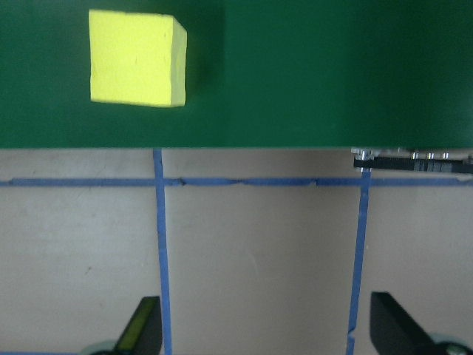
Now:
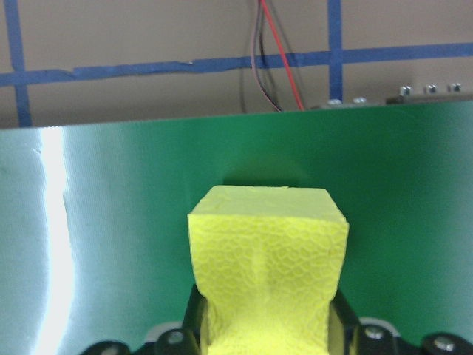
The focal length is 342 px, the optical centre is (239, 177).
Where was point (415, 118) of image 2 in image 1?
out of view
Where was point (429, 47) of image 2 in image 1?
out of view
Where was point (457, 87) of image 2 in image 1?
out of view
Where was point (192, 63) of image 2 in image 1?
out of view
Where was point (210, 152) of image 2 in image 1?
out of view
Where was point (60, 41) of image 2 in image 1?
out of view
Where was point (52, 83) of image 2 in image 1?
out of view
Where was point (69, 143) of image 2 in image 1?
out of view
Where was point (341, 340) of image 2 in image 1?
on the gripper
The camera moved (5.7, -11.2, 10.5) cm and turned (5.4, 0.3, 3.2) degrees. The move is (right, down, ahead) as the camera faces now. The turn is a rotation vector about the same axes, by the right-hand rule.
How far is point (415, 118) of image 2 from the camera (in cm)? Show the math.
Match in image 1: out of view, so can't triangulate
Depth ≈ 18.7 cm
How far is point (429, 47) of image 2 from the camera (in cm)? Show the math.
Match in image 1: out of view, so can't triangulate
Depth ≈ 24.8 cm
